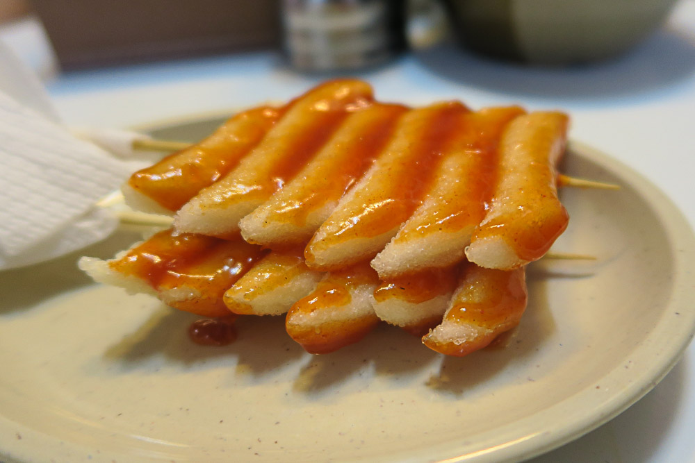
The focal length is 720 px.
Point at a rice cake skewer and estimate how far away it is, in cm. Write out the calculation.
Pixel: (274, 159)
Endpoints: (178, 231), (360, 81)
Apparent span = √((360 - 178)² + (231 - 81)²) = 236 px
Actual span ≈ 5.3 cm
Depth = focal length · actual span / apparent span = 720 · 5.3 / 236 = 16.2 cm
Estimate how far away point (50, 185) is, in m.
0.176
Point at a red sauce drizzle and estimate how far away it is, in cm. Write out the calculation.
Pixel: (213, 331)
Endpoints: (188, 333), (235, 329)
Apparent span = √((235 - 188)² + (333 - 329)²) = 47 px
Actual span ≈ 1.1 cm
Depth = focal length · actual span / apparent span = 720 · 1.1 / 47 = 16.9 cm
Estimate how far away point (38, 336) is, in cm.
16.6
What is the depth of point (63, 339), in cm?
16.5
